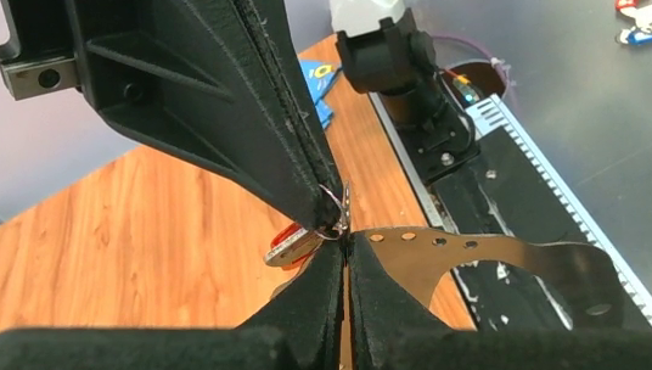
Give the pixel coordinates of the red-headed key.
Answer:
[292,246]

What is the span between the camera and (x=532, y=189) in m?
0.492

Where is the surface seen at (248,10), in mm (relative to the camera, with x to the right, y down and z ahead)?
(-18, -40, 121)

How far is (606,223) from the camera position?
17.39 inches

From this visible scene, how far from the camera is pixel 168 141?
145 millimetres

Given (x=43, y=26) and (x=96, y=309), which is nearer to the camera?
(x=43, y=26)

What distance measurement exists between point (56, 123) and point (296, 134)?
34.16 inches

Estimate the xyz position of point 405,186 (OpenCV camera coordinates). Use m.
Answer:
(0.087, 0.002, 0.566)

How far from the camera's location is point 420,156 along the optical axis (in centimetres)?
57.0

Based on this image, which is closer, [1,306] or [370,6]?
[370,6]

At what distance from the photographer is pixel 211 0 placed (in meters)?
0.116

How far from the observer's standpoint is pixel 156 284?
65.7 cm

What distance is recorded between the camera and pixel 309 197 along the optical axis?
121 mm

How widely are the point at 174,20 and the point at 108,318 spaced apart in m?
0.612

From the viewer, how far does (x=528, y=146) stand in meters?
0.521

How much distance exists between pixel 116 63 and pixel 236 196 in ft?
1.778

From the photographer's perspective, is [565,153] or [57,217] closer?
[565,153]

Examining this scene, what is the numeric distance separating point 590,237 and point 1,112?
84.9cm
